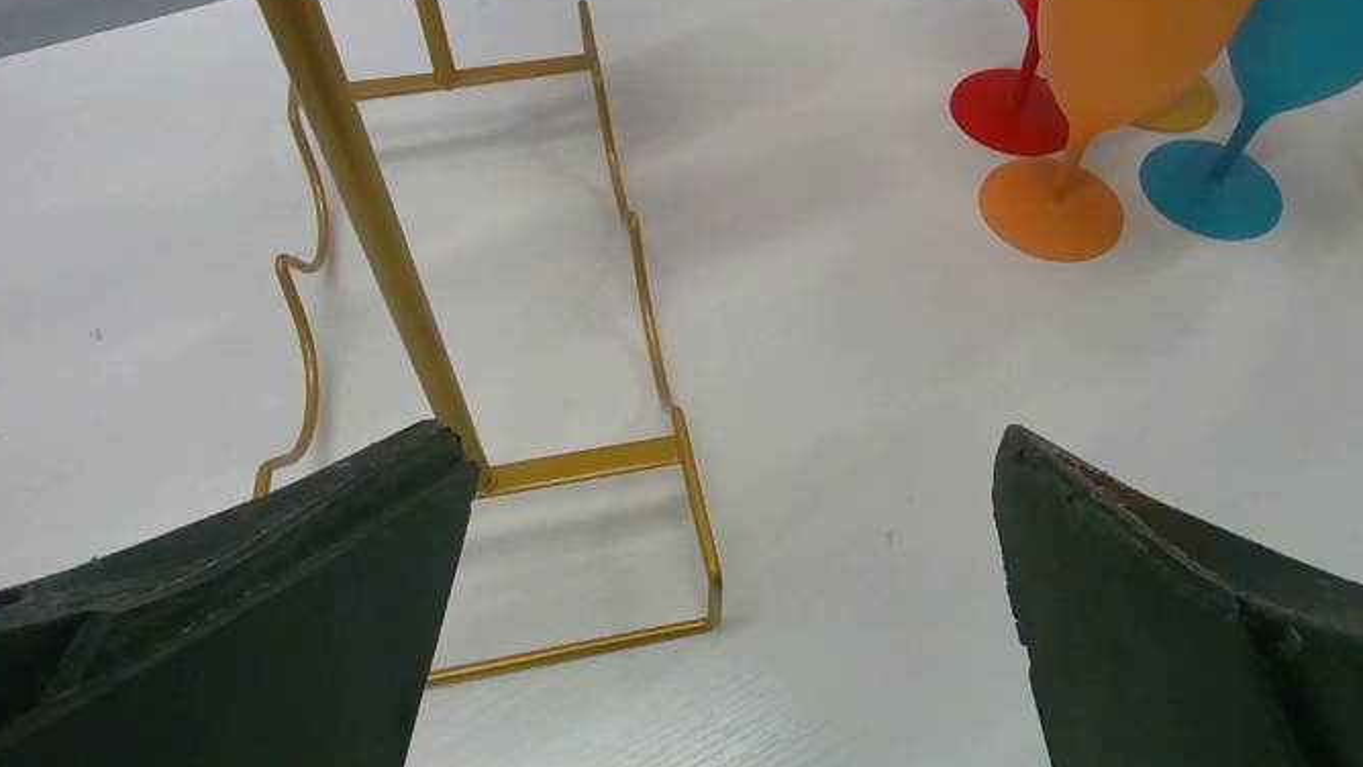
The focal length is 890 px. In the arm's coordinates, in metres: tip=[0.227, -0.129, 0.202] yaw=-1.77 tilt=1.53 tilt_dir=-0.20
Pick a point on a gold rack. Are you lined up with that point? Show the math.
Gold rack: at (325, 94)
Where the gripper would land if it went straight down: (731, 725)
Gap right in the picture ≈ -0.082 m
Gap up in the picture ≈ 0.067 m
Picture right, in the arm's axes = (cos(yaw), sin(yaw)) = (cos(-1.77), sin(-1.77)) = (-0.198, -0.980)
Picture up, in the arm's axes = (-sin(yaw), cos(yaw)) = (0.980, -0.198)
Move = gap right × picture right + gap up × picture up = -0.082 × (-0.198, -0.980) + 0.067 × (0.980, -0.198) = (0.082, 0.067) m
New position = tip + move = (0.227, -0.129) + (0.082, 0.067) = (0.309, -0.062) m
Length of the move = √(0.082² + 0.067²) = 0.106 m
Lined up (within 0.02 m)? 0.106 ≥ 0.02, so no
